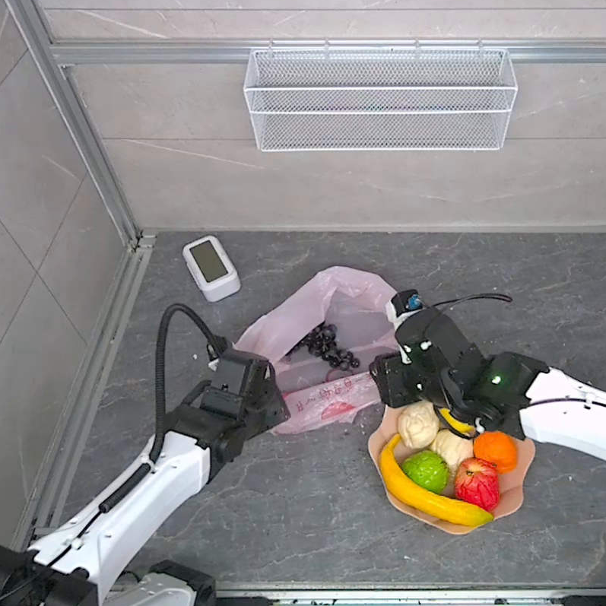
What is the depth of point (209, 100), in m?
1.028
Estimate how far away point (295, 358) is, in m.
1.017
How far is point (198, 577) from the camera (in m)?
0.668
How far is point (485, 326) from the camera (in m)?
1.075
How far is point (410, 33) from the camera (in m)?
0.929
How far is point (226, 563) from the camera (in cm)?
80.8
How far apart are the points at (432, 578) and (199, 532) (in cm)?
35.1
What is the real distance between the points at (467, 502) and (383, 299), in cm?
35.8
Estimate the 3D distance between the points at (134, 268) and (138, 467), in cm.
75.2
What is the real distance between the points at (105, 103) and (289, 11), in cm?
39.1
